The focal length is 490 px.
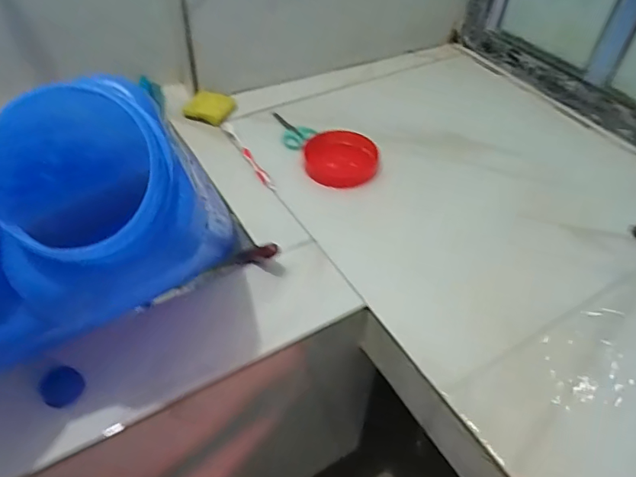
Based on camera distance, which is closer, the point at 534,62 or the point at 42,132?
the point at 42,132

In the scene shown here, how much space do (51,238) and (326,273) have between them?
0.361 m

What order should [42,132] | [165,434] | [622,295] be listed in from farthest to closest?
1. [622,295]
2. [165,434]
3. [42,132]

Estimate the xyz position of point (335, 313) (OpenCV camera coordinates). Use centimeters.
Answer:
(2.2, 9.2, 59.8)

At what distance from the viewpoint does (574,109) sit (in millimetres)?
936

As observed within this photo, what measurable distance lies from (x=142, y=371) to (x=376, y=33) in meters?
0.802

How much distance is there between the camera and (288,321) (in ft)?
1.937

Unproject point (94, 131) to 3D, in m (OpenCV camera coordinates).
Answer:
(-0.150, -0.072, 0.328)

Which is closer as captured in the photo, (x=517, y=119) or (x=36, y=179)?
(x=36, y=179)

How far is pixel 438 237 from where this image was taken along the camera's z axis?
702 mm

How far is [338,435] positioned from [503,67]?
2.693 feet

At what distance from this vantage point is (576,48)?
2.989 ft

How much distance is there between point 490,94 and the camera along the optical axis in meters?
1.021

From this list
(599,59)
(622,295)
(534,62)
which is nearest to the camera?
(622,295)

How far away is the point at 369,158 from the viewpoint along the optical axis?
800 mm

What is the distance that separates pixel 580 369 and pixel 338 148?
0.474 meters

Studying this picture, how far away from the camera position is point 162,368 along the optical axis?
53.7cm

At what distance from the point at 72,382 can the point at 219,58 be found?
0.625 metres

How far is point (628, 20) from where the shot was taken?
2.679 feet

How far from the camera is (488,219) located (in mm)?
718

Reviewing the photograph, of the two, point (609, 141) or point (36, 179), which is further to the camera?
point (609, 141)

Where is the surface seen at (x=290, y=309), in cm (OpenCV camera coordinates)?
(-3.4, 8.8, 60.0)

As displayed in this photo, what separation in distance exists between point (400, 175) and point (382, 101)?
0.307m
